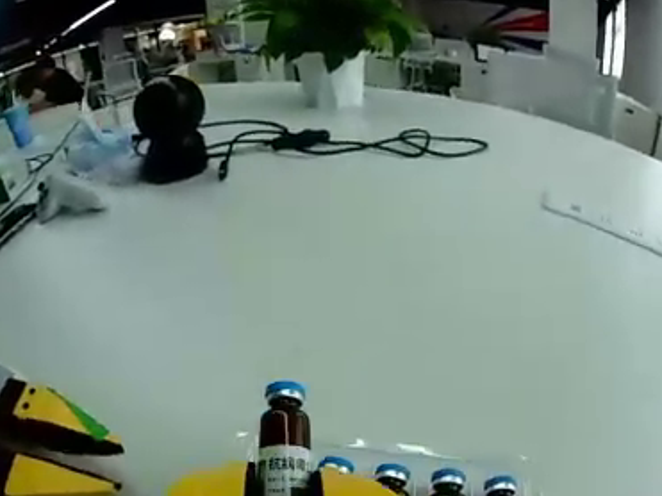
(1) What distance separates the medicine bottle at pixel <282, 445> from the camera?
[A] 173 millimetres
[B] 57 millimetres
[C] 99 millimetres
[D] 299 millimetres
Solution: [C]
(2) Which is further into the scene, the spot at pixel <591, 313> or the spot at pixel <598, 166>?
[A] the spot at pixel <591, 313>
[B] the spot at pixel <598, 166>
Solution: [B]
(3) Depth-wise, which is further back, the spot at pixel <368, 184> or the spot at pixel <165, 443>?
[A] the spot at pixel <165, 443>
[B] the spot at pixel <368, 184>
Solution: [B]
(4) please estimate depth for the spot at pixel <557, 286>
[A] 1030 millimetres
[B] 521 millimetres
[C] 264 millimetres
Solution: [C]
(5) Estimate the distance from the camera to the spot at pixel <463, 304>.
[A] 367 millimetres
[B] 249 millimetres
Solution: [B]
